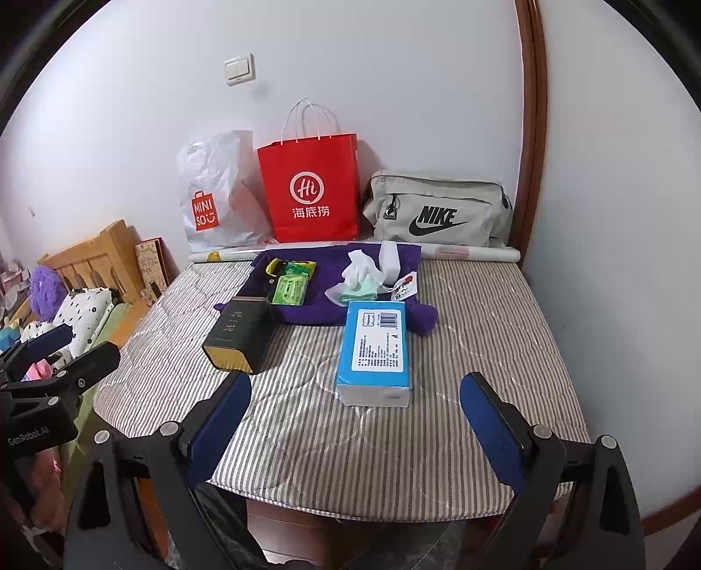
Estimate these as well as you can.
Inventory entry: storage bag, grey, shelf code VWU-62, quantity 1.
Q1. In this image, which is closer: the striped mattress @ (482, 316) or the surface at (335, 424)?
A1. Looks like the surface at (335, 424).

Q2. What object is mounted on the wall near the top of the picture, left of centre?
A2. It is a white light switch.

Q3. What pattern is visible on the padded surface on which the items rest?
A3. The padded surface has a pattern of narrow stripes.

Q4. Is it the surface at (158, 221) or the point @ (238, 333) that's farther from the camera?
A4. The surface at (158, 221) is more distant.

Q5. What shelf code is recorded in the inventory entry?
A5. VWU-62

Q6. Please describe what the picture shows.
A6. The picture shows a padded surface against a pale wall, holding shopping bags, a grey bag, a purple cloth with small items on it, a dark box-like object and a blue and white box, with black gripper jaws in the foreground.

